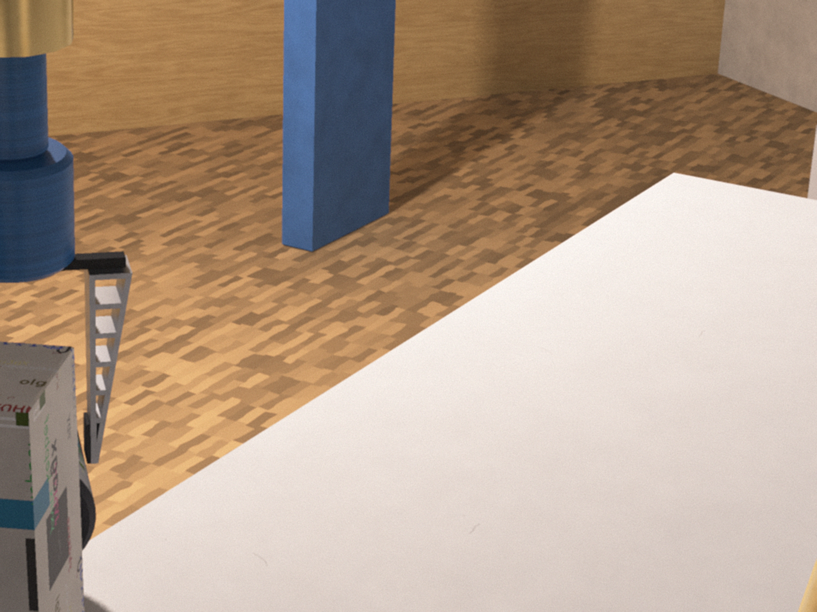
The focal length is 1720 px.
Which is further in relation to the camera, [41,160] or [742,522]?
[742,522]

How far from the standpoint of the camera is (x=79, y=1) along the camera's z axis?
401.1 centimetres

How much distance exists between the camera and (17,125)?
87.1 centimetres

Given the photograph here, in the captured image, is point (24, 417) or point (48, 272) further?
point (48, 272)

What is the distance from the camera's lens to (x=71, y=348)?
600mm

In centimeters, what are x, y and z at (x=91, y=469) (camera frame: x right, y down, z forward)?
(-46.3, 23.9, 250.7)

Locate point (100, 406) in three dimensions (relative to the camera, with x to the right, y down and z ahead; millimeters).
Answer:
(-175, 57, 974)

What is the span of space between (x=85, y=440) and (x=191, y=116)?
3324mm

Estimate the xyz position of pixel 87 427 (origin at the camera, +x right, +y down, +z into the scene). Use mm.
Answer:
(-181, 69, 970)

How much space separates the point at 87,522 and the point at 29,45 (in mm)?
266

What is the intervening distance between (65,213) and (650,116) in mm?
3669

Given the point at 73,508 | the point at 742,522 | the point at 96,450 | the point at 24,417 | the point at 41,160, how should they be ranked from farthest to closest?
the point at 742,522
the point at 96,450
the point at 41,160
the point at 73,508
the point at 24,417

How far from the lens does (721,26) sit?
4867 millimetres

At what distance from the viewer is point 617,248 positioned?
5.230 feet

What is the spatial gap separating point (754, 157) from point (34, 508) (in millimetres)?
3721

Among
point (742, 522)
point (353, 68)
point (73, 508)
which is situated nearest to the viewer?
point (73, 508)

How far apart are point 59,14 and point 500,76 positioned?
3800 millimetres

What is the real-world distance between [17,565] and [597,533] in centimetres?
57.6

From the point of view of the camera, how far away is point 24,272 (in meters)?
0.892

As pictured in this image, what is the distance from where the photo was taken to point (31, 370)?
0.581 meters

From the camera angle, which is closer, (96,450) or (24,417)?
(24,417)

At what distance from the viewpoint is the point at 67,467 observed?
0.604 metres

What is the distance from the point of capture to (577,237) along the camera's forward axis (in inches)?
63.75
